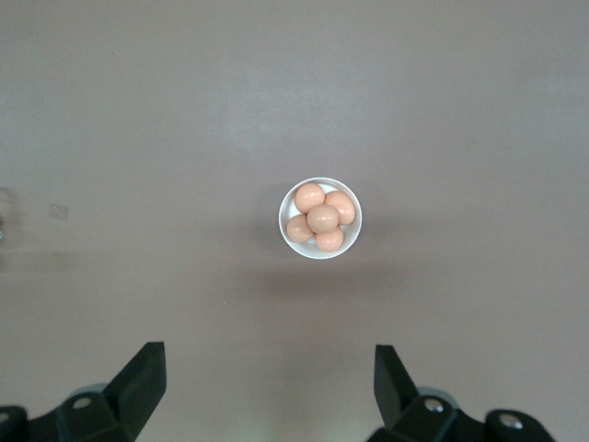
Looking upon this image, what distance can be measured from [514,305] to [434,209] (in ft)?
0.713

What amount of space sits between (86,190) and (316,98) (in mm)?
389

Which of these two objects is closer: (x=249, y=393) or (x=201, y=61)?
(x=201, y=61)

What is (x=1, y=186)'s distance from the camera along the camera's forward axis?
0.566 m

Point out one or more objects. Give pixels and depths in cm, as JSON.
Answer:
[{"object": "bowl", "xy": [302, 247], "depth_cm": 53.7}]

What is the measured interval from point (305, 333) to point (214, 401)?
0.687 ft

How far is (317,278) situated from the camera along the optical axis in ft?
1.921

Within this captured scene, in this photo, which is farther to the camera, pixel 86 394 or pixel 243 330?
pixel 243 330

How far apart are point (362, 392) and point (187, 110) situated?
554 millimetres

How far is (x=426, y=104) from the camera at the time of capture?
0.531 metres

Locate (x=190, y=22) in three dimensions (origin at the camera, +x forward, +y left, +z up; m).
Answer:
(0.515, 0.154, 0.291)

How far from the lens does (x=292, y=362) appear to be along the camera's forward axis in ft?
2.019

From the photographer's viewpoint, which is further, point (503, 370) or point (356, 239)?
point (503, 370)

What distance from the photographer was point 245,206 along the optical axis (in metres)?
0.565

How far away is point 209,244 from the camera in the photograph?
0.578 m

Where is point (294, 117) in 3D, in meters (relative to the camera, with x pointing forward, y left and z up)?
(0.538, 0.004, 0.158)

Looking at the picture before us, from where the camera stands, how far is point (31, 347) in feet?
2.025

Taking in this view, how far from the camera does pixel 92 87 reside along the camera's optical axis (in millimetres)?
535
